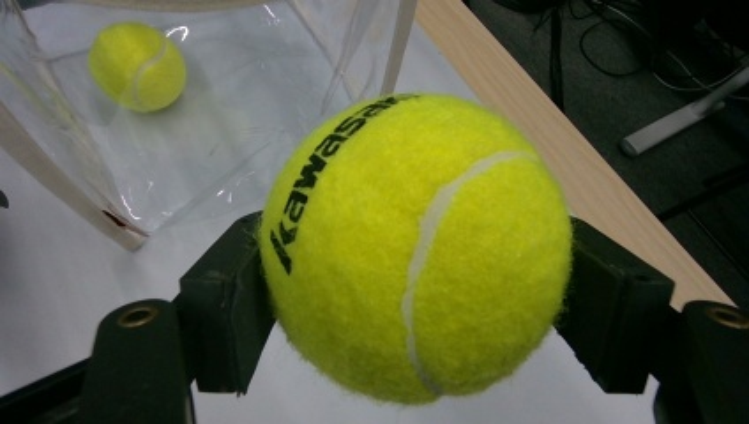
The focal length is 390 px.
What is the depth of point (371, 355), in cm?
6.5
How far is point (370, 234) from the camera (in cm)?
6.3
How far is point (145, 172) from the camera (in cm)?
30.8
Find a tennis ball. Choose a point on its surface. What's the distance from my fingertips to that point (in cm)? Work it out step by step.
Where the fingertips would meet: pixel (404, 234), depth ~ 11.2 cm
Tennis ball: pixel (414, 234), depth ~ 6.2 cm
Ahead = object depth - fingertip depth = 6.2 - 11.2 = -5.0 cm
Right of the fingertips ~ -0.2 cm
Down from the fingertips ~ -0.3 cm
Straight-line distance = sqrt(ahead**2 + right**2 + down**2) = sqrt((-5.0)**2 + (-0.2)**2 + (-0.3)**2) = 5.0 cm
